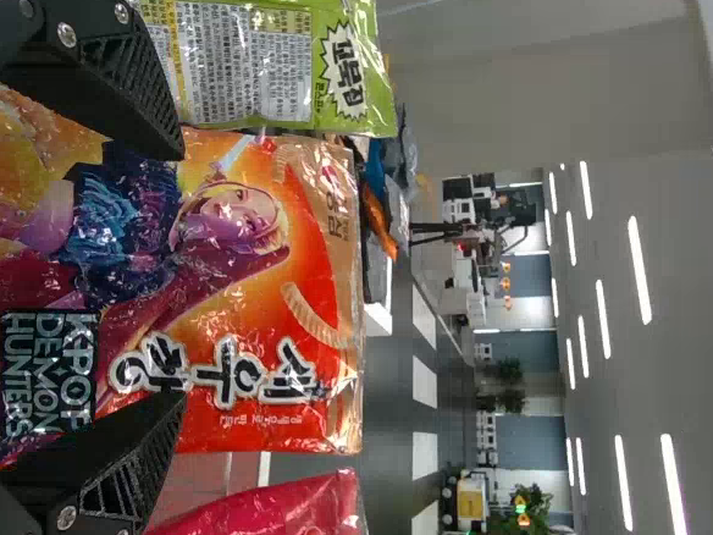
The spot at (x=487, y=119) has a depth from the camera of 2.010 metres.
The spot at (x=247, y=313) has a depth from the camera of 0.216 metres.
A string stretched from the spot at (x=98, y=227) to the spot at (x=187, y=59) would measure 0.108 metres.
